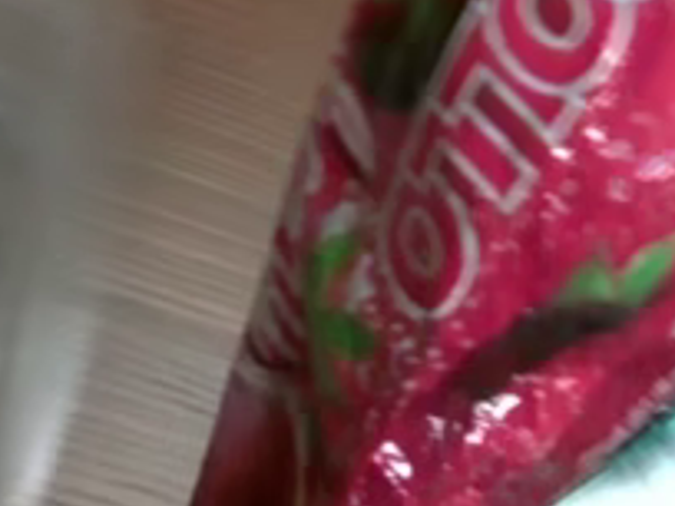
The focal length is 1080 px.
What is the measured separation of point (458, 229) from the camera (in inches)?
3.03

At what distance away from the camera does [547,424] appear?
3.24 inches

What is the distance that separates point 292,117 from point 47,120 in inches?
3.12

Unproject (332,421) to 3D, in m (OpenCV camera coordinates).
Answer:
(-0.001, 0.013, 0.082)

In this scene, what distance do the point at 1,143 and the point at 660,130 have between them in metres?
0.269

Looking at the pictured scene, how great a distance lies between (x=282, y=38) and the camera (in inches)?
14.01

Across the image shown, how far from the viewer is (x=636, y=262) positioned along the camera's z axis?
0.262ft

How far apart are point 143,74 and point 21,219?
2.40 inches

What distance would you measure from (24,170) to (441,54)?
0.857 ft

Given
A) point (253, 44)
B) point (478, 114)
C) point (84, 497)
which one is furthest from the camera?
point (253, 44)

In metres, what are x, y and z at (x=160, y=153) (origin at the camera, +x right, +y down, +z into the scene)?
(-0.056, -0.031, 0.337)

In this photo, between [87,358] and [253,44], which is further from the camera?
[253,44]

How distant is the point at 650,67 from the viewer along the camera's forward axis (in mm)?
77

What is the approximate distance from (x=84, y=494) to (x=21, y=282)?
0.216 ft

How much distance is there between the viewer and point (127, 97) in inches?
13.19

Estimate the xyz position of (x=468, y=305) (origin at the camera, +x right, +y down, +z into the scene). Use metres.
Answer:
(0.009, 0.004, 0.078)

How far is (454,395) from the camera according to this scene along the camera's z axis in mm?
79

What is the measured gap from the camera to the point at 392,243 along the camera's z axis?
0.079 m

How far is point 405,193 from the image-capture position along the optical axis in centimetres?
7.9

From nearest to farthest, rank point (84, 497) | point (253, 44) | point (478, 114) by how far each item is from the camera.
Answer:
point (478, 114) < point (84, 497) < point (253, 44)

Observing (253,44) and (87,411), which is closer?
(87,411)

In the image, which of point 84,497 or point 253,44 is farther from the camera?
point 253,44

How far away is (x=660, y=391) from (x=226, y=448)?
3.5 cm
